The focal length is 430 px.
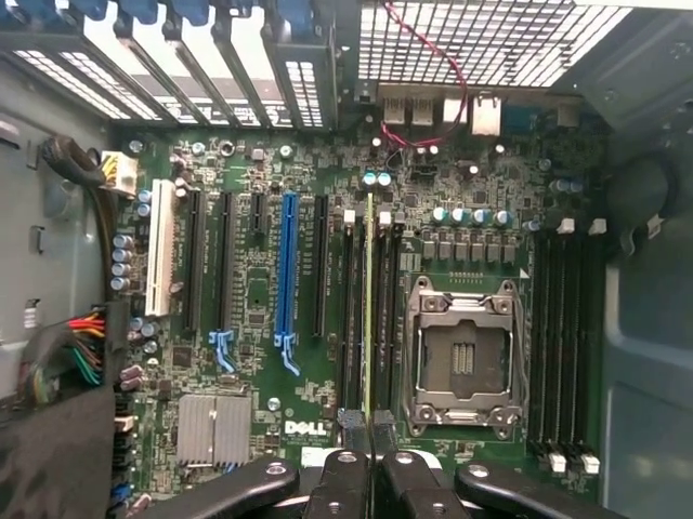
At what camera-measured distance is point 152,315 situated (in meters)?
0.27

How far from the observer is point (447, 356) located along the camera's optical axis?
10.80 inches

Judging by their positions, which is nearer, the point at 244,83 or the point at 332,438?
the point at 244,83

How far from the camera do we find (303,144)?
28.2 cm

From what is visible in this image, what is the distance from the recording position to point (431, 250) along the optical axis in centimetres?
27.3

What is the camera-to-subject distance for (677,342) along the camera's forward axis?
219 mm

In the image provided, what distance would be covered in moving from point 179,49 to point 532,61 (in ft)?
0.56

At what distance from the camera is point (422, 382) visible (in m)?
0.27

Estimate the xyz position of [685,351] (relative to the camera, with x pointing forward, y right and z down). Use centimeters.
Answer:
(21.3, 17.2, 4.4)

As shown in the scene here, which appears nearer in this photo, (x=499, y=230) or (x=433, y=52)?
(x=433, y=52)

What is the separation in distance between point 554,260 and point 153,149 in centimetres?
27.4

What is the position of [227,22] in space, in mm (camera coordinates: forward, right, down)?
(173, -48, -99)

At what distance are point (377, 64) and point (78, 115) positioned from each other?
0.577 ft

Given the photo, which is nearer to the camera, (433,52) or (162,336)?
(433,52)

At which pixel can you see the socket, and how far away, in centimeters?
[463,356], 27.4 centimeters

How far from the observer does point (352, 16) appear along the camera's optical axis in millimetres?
183

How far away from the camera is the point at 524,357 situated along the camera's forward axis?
27.5cm

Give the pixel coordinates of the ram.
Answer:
[368,304]

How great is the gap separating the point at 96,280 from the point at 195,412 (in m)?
0.11
